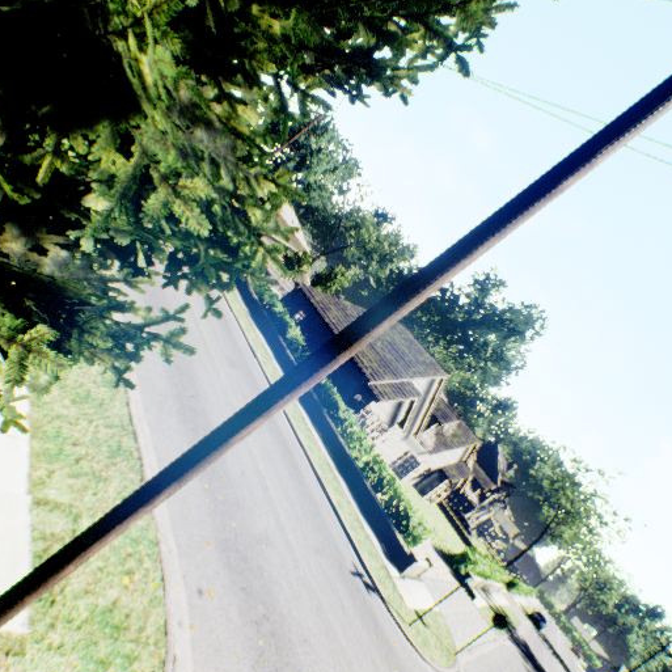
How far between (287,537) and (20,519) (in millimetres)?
6540

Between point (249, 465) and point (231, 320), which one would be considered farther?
point (231, 320)

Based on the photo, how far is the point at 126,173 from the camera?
2609 millimetres

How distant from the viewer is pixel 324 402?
72.6ft

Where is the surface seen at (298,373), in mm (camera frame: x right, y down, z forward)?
(-287, 302, 3234)

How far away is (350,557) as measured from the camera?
505 inches

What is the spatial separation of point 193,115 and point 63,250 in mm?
1514

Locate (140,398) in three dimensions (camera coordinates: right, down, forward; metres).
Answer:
(-4.06, 1.34, 8.87)

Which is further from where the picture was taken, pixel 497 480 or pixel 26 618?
pixel 497 480

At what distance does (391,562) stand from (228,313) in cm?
1370

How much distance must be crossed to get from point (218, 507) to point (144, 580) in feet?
9.61

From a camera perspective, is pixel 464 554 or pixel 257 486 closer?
pixel 257 486

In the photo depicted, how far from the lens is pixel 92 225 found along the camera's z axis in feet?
8.12

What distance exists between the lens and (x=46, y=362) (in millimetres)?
2534

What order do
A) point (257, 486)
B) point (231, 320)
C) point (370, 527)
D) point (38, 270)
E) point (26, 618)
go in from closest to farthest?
point (38, 270) → point (26, 618) → point (257, 486) → point (370, 527) → point (231, 320)

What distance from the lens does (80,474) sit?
19.4 feet

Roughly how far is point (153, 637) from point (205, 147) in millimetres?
5580

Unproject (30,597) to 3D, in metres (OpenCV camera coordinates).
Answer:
(-2.41, 2.08, 3.33)

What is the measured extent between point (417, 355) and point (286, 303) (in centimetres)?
1016

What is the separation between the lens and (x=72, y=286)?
134 inches

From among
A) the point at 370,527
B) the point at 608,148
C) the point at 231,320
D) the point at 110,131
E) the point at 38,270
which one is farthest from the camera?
the point at 231,320

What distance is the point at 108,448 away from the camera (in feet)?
22.2

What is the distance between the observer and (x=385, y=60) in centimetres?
374
